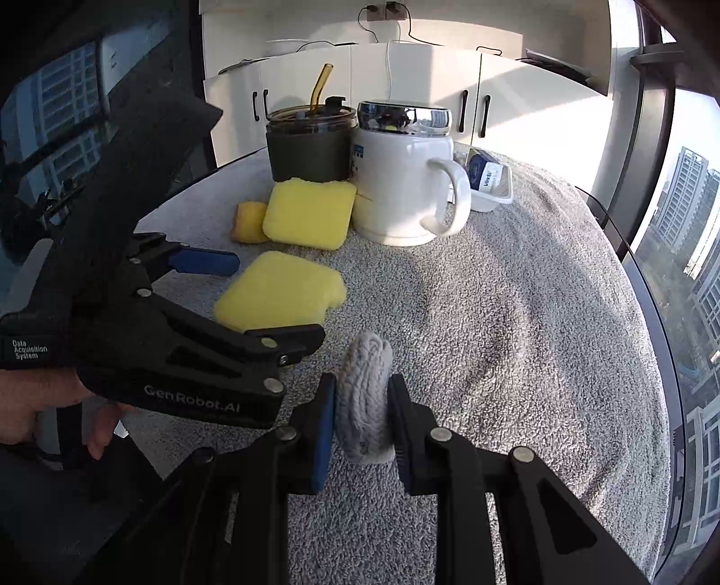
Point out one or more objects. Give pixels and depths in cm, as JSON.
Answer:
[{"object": "blue packet", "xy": [491, 180], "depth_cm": 29.4}, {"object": "rolled grey knitted cloth", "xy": [365, 405], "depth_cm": 10.0}]

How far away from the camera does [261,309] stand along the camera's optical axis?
150 millimetres

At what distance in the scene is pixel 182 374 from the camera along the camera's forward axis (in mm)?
76

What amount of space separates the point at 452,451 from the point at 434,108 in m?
0.210

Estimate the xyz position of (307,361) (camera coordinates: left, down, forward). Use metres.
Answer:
(0.031, 0.028, 0.157)

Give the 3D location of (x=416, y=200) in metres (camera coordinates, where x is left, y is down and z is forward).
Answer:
(-0.044, -0.087, 0.200)

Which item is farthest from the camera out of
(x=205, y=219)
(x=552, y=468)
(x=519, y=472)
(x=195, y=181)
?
(x=195, y=181)

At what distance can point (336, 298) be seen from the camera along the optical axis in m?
0.177

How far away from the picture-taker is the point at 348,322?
0.177 m

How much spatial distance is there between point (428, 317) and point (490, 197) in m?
0.173

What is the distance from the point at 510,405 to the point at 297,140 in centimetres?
25.1

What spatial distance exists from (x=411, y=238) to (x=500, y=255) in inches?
3.46

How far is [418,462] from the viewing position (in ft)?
0.222

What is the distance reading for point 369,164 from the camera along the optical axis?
0.189 m

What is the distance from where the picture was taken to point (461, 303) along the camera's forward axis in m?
0.189

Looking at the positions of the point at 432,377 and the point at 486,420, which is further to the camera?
the point at 432,377

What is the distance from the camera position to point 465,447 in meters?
0.068

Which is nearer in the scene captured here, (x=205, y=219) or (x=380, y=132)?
(x=380, y=132)
